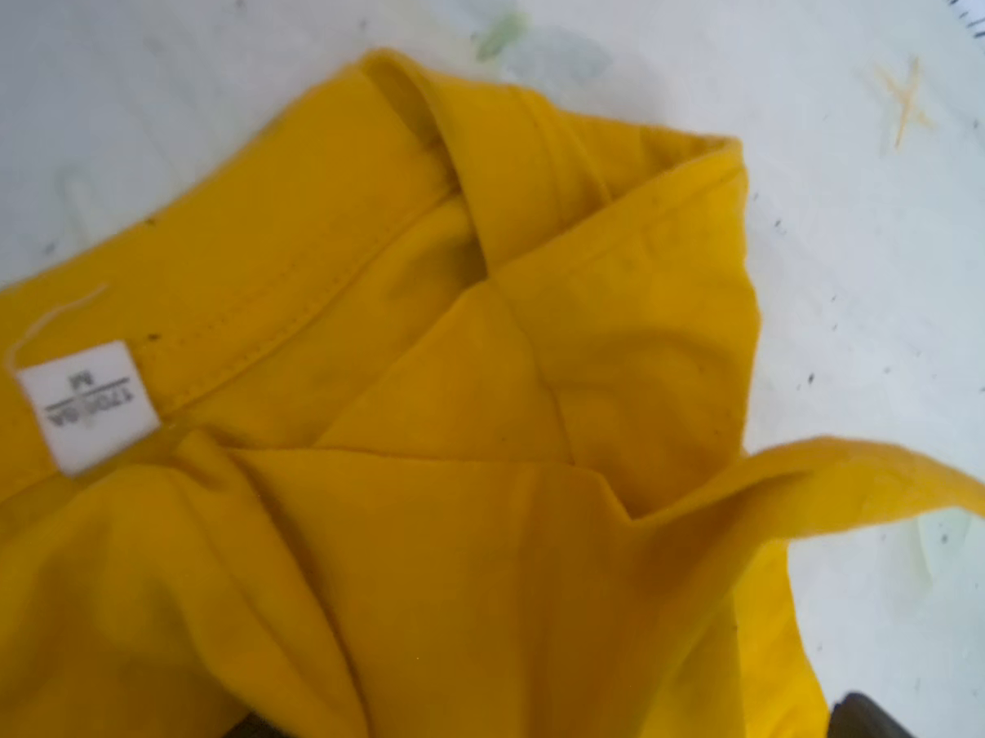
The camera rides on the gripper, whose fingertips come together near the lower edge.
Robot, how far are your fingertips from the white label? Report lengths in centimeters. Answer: 9.1 centimeters.
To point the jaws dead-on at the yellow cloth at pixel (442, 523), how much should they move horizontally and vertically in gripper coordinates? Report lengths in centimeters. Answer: 2.3 centimeters left and 2.4 centimeters up.
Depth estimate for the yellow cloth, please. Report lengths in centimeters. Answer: 10.5 centimeters.
